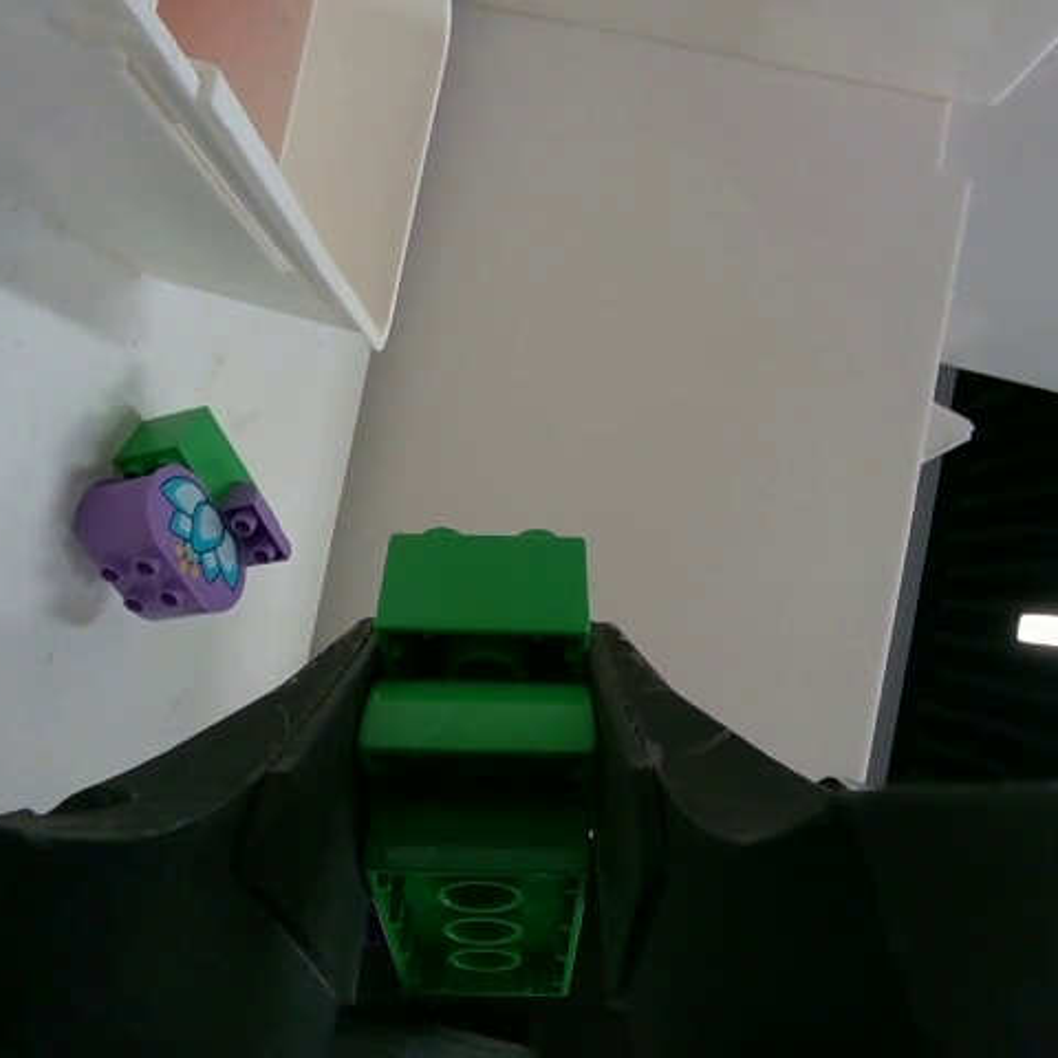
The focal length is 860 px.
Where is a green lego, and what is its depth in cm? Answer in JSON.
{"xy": [188, 439], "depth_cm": 33.2}
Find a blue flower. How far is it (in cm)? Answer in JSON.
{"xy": [199, 523], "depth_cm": 32.9}
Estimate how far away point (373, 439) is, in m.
0.810
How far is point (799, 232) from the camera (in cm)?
84.4
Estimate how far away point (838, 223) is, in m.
0.847
